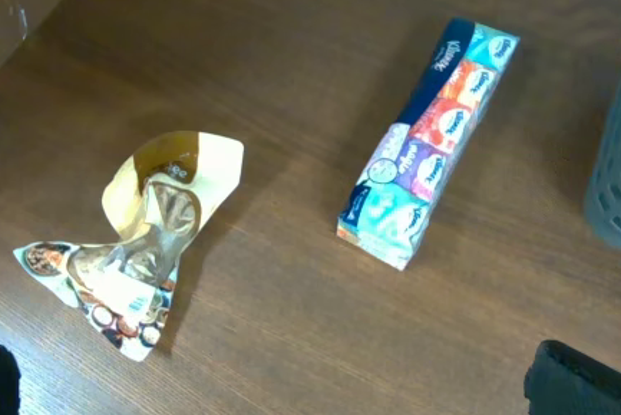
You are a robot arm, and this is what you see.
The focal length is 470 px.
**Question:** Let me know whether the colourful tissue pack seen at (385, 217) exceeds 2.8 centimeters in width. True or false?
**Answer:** true

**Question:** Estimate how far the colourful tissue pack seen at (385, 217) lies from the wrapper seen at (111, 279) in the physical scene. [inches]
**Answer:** approximately 9.6 inches

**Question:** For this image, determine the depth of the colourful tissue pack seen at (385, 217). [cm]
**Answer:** approximately 39.9 centimeters

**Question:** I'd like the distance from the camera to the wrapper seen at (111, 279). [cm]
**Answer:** approximately 40.6 centimeters

